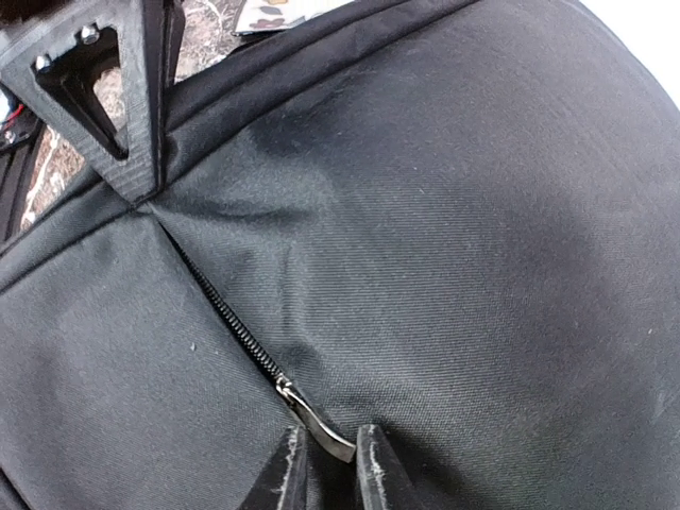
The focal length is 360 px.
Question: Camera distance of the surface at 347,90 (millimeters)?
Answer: 145

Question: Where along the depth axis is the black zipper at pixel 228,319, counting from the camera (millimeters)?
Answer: 113

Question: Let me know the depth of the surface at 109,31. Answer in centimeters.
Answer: 9.1

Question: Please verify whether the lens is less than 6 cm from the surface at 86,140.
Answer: No.

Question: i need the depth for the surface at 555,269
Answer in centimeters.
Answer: 11.0

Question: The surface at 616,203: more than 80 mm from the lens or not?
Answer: Yes.

